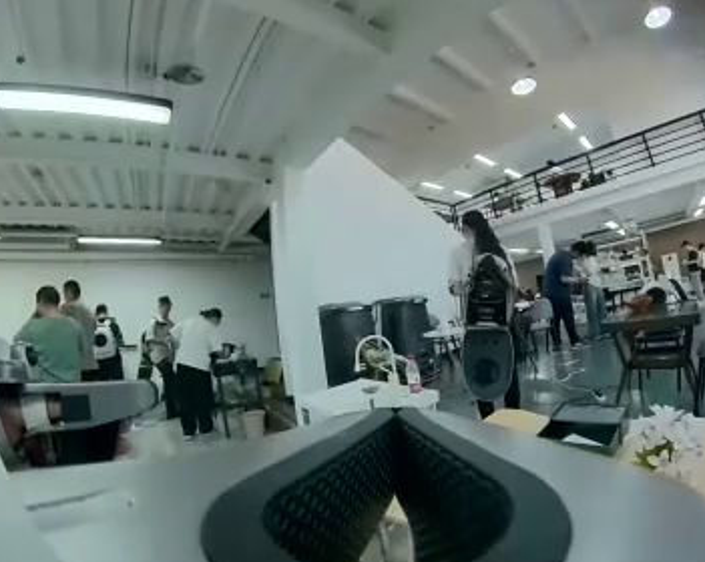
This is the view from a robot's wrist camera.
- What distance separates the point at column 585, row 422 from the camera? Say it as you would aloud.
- Seventy-four centimetres.
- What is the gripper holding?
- Nothing that can be seen.
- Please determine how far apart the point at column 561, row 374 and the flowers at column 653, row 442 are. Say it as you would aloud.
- Two hundred sixty-nine centimetres.
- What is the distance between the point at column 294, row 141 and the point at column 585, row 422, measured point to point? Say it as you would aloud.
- Two hundred seventy centimetres.
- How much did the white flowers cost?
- I can't tell their price from a photo.
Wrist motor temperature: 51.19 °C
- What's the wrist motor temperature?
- 51.19 °C
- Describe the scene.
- This is a large indoor space with white walls, bright ceiling lights and an upper level behind a dark railing. Several people stand around, some near tables and some wearing backpack-like gear. Dark gripper fingers are in the foreground, with white flowers at the lower right.
